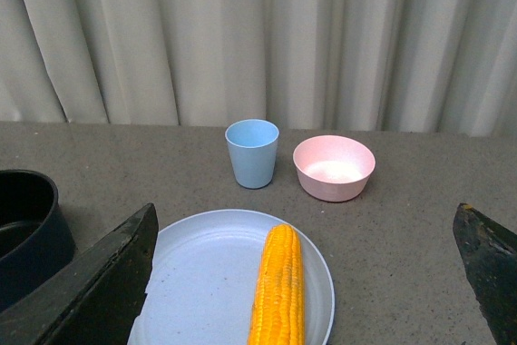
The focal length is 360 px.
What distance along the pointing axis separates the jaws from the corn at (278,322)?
4.3 in.

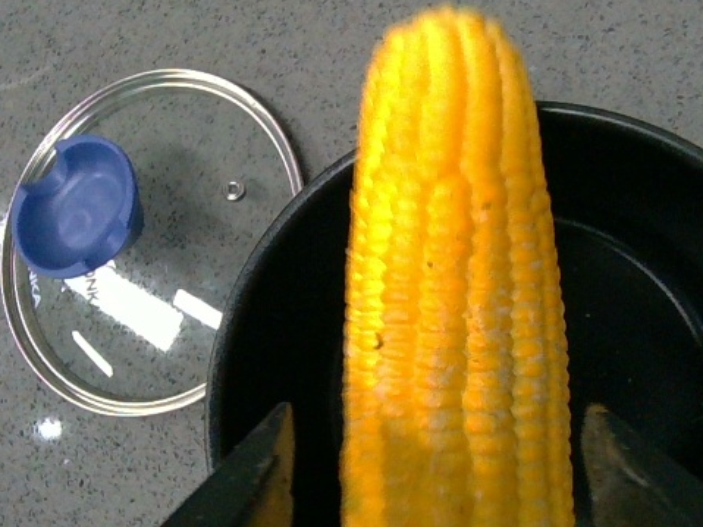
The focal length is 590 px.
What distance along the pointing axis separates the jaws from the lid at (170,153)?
8.2 in.

